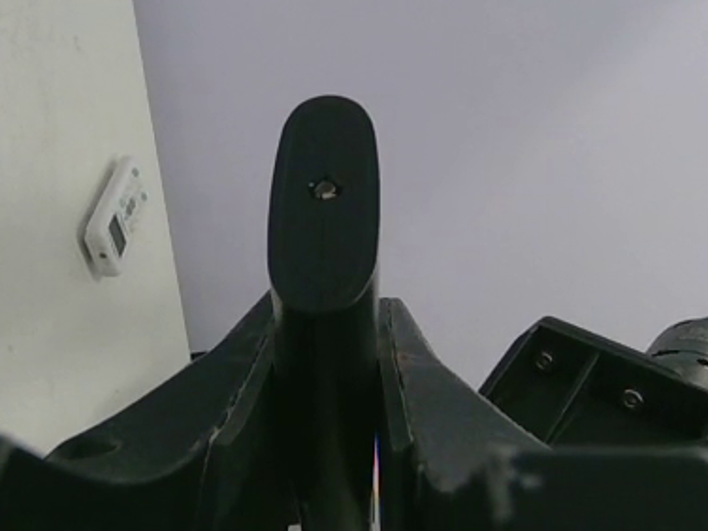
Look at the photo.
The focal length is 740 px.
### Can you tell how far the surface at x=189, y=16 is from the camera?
About 0.822 metres

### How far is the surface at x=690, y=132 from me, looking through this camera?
About 0.814 metres

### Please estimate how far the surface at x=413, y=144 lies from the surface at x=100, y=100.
About 0.340 metres

